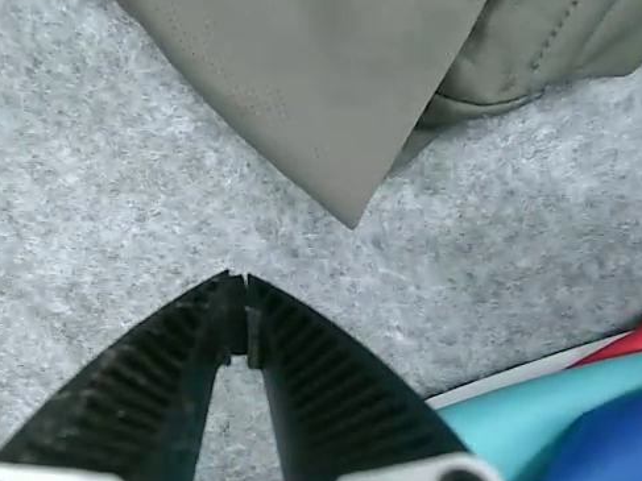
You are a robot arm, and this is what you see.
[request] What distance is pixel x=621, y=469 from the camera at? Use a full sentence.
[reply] Pixel x=621, y=469 has a depth from the camera of 0.161 meters.
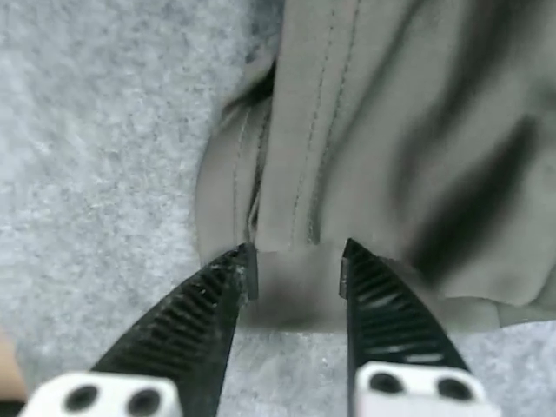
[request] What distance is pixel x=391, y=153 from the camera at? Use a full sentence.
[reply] Pixel x=391, y=153 has a depth from the camera of 0.123 meters.
